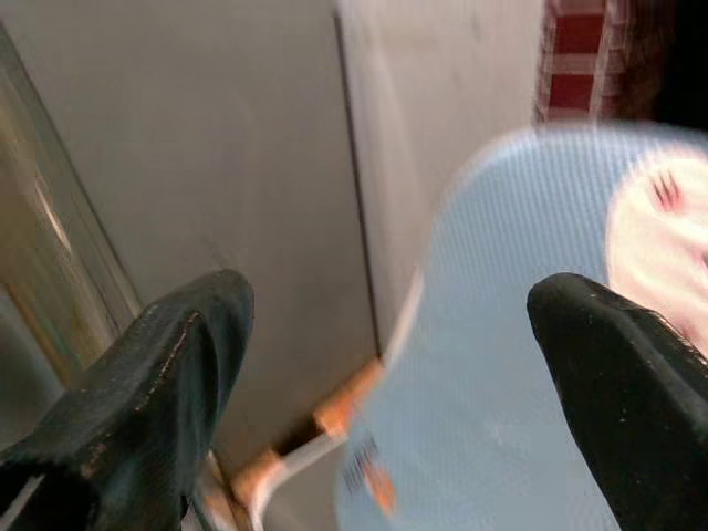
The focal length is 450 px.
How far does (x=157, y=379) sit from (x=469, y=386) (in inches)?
14.04

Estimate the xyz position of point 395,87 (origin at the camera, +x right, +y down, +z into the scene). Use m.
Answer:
(0.061, -0.259, 0.661)

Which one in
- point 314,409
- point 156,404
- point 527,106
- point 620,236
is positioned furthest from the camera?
point 314,409

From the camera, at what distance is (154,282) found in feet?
1.74

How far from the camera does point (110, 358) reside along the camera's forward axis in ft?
0.21

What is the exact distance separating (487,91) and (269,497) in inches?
21.82

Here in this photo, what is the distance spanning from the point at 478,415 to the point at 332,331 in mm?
479

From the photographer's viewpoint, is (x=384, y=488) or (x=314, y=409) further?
(x=314, y=409)

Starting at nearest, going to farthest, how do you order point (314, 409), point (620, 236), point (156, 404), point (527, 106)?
point (156, 404), point (620, 236), point (527, 106), point (314, 409)

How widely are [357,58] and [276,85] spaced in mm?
159

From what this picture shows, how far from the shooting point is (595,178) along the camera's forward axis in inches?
13.04

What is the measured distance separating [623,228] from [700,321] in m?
0.07

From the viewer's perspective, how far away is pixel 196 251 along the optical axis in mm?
561

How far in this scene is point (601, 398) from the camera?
0.08 metres

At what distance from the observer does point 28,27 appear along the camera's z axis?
14.90 inches

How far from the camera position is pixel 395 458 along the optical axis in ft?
1.35

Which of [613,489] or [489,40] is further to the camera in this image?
[489,40]

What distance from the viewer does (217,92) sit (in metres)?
0.52

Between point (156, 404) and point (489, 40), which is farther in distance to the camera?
point (489, 40)

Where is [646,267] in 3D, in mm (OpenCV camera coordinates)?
(199, 4, 301)

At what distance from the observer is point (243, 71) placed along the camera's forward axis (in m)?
0.53

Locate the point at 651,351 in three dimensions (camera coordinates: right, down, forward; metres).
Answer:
(0.044, 0.013, 0.066)

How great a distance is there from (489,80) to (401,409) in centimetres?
39.6
